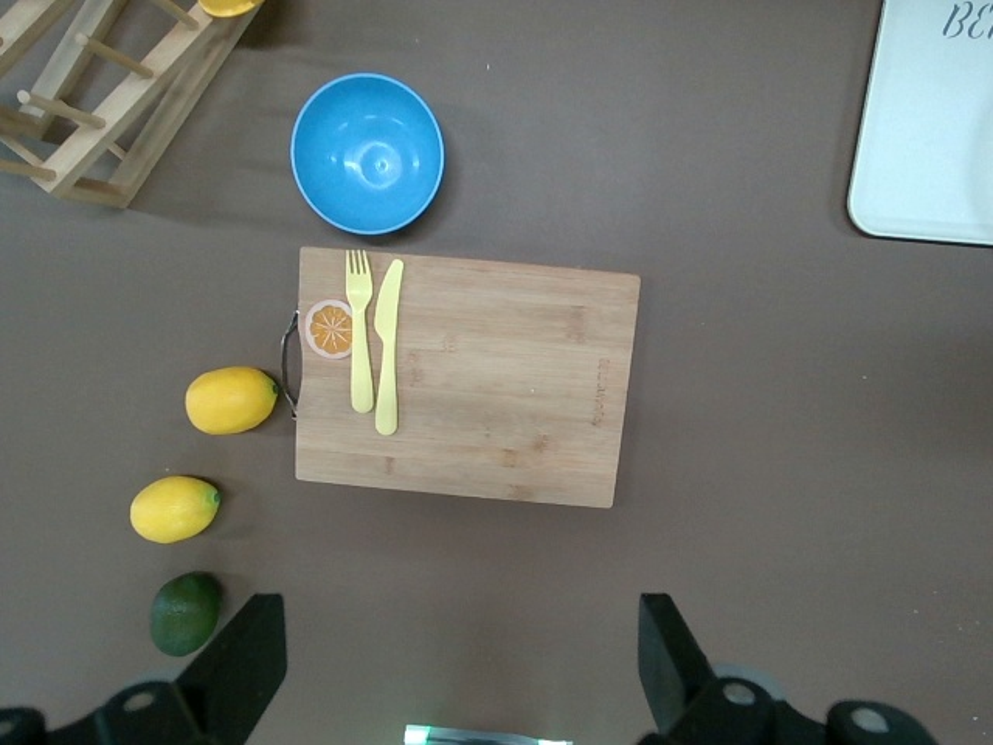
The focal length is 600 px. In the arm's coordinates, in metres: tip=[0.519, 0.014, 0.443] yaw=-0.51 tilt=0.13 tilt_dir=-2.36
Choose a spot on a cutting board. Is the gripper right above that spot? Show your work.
Cutting board: pixel (512, 349)
Going straight down, the gripper lands at: (507, 347)
Error right in the picture: about 0.006 m
Error up in the picture: about -0.002 m
Picture right, in the arm's axes = (cos(yaw), sin(yaw)) = (cos(-0.51), sin(-0.51)) = (0.873, -0.488)
Picture up, in the arm's axes = (-sin(yaw), cos(yaw)) = (0.488, 0.873)
Move = error right * picture right + error up * picture up = 0.006 * (0.873, -0.488) + (-0.002) * (0.488, 0.873) = (0.004, -0.005) m
Target = tip + move = (0.519, 0.014) + (0.004, -0.005) = (0.523, 0.009) m
Distance to move = sqrt(0.004^2 + (-0.005)^2) = 0.006 m
Lined up (within 0.02 m)? 0.006 < 0.02, so yes
